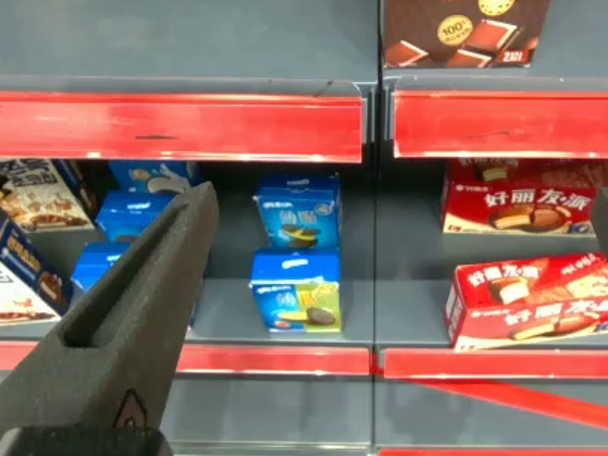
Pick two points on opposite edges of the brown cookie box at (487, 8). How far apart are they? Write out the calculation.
Actual size ≈ 9.1 cm
Endpoints: (383, 8), (547, 8)
Apparent size = 547 - 383 = 164 px
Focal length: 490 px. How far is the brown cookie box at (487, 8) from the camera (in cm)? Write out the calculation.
Distance from the camera = focal length * actual size / apparent size = 490 * 9.1 / 164 = 27.2 cm
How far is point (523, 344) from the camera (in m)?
0.589
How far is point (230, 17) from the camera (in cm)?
34.4
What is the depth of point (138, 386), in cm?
8.0
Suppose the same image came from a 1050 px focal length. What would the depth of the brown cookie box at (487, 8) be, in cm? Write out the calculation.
Distance from the camera = focal length * actual size / apparent size = 1050 * 9.1 / 164 = 58.3 cm
